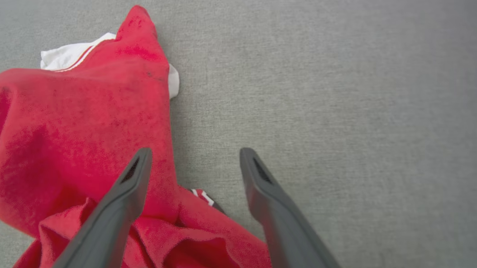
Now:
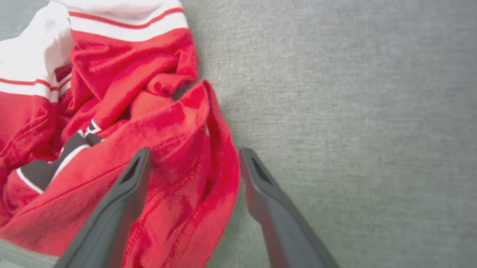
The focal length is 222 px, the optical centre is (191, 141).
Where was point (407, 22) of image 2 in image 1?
hidden
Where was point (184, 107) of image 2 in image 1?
out of view
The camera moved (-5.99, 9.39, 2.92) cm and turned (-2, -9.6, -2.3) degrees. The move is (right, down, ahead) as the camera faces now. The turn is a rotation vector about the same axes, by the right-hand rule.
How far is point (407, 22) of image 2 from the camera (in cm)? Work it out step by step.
Match in image 1: hidden, so can't triangulate
Depth ≈ 12.6 cm
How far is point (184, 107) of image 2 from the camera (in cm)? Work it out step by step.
Match in image 1: out of view, so can't triangulate
Depth ≈ 12.1 cm
